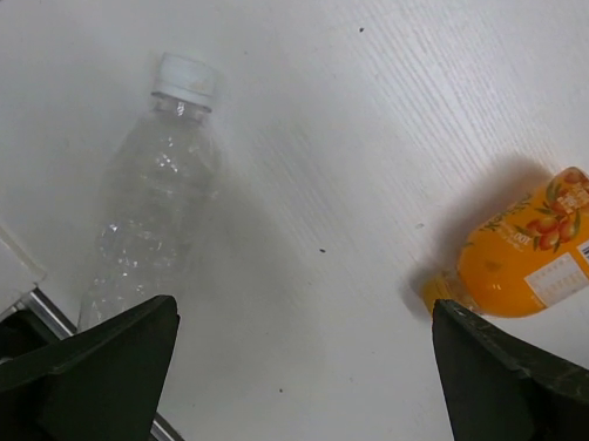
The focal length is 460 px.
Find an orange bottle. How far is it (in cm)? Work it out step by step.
Pixel: (545, 252)
Opposite edges: (497, 215), (551, 304)
Size in pixels = √((551 − 497)² + (304 − 215)²) = 104 px
Physical size ≈ 5.9 cm
Distance = focal length × physical size / size in pixels = 460 × 5.9 / 104 = 26.1 cm
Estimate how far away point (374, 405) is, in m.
0.348
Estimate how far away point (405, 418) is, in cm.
35.2
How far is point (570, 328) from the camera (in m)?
0.333
